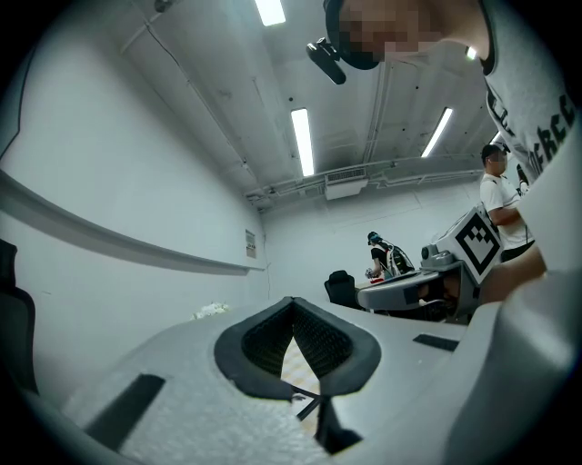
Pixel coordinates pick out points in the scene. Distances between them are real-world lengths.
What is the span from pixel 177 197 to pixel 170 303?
109.6 cm

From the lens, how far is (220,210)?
78.31 inches

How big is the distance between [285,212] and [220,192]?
1864 mm

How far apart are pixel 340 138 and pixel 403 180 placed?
1846mm

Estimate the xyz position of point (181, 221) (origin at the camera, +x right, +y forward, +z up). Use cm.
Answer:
(-115.0, 123.2, 9.1)

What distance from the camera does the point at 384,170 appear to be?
2771 mm

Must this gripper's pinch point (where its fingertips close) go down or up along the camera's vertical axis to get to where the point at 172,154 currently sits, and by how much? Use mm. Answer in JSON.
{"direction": "up", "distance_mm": 905}

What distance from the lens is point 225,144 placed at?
1.818m

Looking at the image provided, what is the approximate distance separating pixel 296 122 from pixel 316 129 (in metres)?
0.939

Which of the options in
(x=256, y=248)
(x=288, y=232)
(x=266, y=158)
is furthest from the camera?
(x=288, y=232)

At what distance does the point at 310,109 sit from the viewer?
176.1 centimetres

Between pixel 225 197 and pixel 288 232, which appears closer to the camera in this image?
pixel 225 197

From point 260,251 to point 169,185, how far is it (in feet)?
7.678

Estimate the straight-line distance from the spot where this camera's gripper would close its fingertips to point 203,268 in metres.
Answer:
1.897

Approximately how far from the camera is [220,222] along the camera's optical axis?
194.0 centimetres

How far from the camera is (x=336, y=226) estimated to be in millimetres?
3255

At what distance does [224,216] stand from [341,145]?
8.503ft

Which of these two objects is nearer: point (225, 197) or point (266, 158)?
point (225, 197)

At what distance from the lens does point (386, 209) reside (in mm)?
3116

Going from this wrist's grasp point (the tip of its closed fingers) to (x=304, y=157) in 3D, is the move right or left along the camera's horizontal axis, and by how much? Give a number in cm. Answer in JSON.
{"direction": "right", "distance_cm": 21.2}

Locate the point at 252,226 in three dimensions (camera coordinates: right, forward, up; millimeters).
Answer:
(-857, 3057, 71)

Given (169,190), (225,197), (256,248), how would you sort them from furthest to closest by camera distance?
(256,248) → (225,197) → (169,190)

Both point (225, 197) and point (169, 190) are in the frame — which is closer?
point (169, 190)

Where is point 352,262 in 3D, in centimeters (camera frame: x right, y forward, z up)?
(144.0, 295.5, -77.0)

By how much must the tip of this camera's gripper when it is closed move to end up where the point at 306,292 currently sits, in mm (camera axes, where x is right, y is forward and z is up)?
(357, 2831, -1390)

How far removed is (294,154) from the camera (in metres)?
2.296

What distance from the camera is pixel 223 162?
210.2 centimetres
